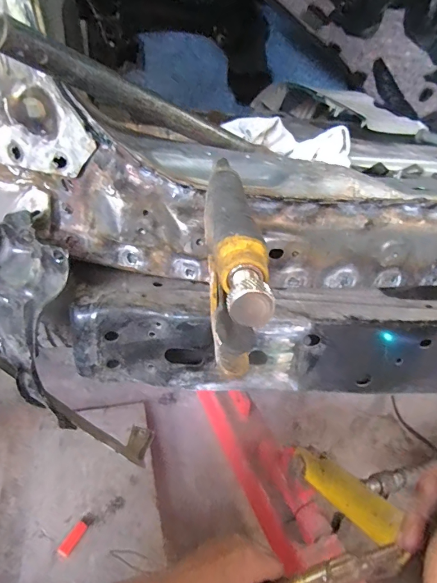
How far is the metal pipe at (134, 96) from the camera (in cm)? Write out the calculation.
Opposite edges: (0, 19), (262, 152)
Actual size ≈ 28.3 cm
Size in the image = √((262 - 0)² + (152 - 19)²) = 294 px
Focal length ≈ 380 px
Distance from the camera = focal length · actual size / size in the image = 380 · 28.3 / 294 = 36.6 cm
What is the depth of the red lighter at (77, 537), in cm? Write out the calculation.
Opposite edges: (91, 514), (60, 555)
Actual size ≈ 11.4 cm
Size in the image = √((91 - 60)² + (555 - 514)²) = 51 px
Distance from the camera = focal length · actual size / size in the image = 380 · 11.4 / 51 = 84.9 cm
